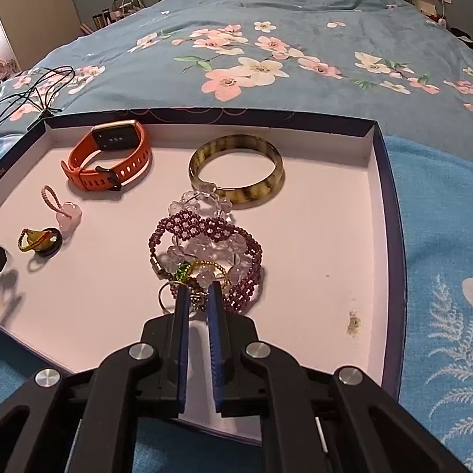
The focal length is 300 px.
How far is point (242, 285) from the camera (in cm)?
13.4
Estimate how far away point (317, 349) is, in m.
0.115
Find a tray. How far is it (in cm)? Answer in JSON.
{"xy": [330, 304], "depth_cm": 12.8}
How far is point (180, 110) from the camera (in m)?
0.217
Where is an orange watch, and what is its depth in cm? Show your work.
Location: (126, 134)
Endpoints: (78, 187), (141, 124)
Size in the image = sqrt((141 - 78)^2 + (187 - 124)^2) = 89 px
True size: about 6.8 cm
Depth = focal length * true size / size in the image = 300 * 6.8 / 89 = 22.9 cm
